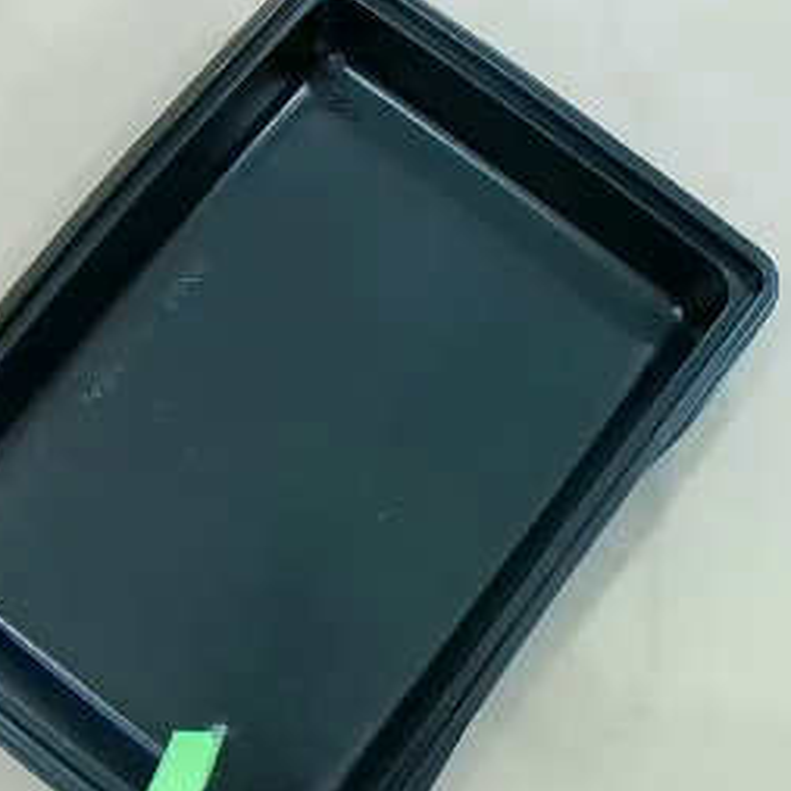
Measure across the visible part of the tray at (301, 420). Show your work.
Actual size ~ 13.3 cm
Opposite edges: (50, 249), (536, 617)
Size in the image = sqrt((536 - 50)**2 + (617 - 249)**2) = 610 px
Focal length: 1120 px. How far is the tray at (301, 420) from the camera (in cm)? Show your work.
Depth = focal length * actual size / size in the image = 1120 * 13.3 / 610 = 24.4 cm
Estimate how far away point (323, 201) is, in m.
0.270
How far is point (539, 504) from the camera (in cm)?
26.7
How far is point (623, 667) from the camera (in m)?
0.266
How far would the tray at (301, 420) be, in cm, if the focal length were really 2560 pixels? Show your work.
Depth = focal length * actual size / size in the image = 2560 * 13.3 / 610 = 55.8 cm
